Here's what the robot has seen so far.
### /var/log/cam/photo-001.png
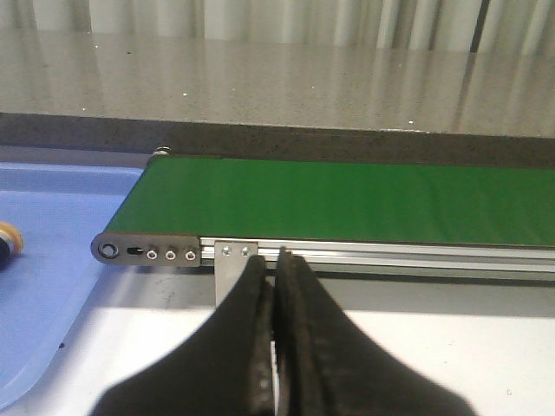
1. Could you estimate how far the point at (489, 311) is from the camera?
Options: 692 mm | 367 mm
367 mm
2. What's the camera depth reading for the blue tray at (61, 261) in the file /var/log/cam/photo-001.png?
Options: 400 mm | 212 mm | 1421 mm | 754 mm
400 mm
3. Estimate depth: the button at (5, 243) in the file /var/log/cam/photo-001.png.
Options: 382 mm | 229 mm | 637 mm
382 mm
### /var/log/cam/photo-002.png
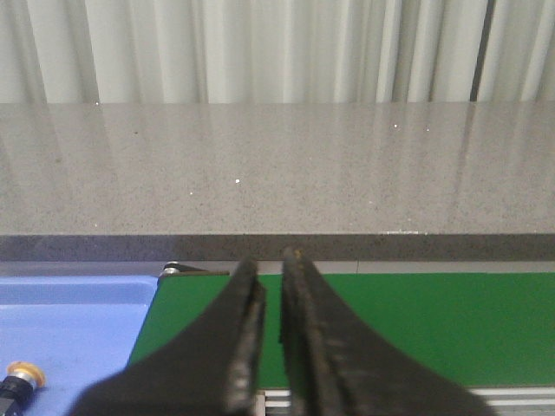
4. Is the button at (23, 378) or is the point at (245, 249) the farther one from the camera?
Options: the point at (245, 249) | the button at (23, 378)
the point at (245, 249)
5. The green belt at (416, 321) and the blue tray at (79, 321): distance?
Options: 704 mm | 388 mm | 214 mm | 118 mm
388 mm
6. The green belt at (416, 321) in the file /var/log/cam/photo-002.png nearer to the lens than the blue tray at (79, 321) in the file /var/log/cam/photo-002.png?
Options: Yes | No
Yes
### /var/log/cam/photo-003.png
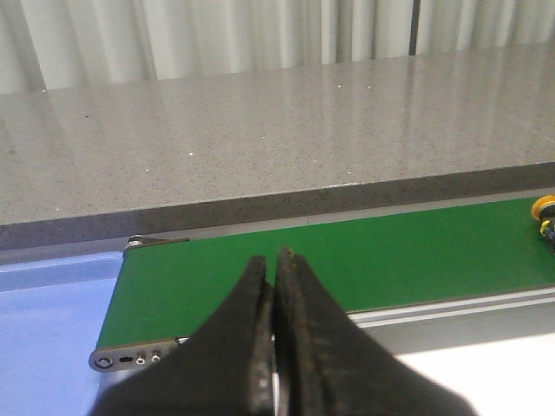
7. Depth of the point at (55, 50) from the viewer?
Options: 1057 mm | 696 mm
1057 mm
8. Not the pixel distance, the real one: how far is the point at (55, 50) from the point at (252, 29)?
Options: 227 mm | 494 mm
494 mm
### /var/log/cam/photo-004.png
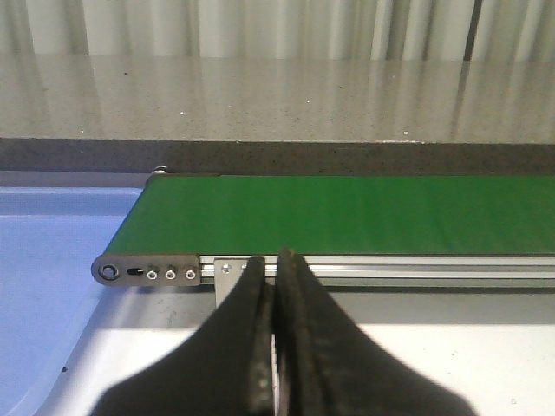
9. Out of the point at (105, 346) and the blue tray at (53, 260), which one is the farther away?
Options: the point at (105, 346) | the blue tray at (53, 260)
the blue tray at (53, 260)
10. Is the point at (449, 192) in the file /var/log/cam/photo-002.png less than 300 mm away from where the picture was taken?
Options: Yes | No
No
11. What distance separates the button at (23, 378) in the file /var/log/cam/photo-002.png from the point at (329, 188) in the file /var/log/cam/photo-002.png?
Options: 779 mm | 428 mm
428 mm
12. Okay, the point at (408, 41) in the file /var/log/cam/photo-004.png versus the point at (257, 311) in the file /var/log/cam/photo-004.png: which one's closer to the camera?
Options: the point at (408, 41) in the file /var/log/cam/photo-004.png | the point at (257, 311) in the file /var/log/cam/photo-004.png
the point at (257, 311) in the file /var/log/cam/photo-004.png
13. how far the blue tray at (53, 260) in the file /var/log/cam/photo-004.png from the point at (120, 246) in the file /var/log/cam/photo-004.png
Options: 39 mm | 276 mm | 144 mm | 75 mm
144 mm
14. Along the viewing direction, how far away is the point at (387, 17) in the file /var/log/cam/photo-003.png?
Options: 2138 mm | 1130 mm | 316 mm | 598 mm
1130 mm
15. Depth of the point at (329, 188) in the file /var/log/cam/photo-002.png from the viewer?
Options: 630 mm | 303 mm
630 mm
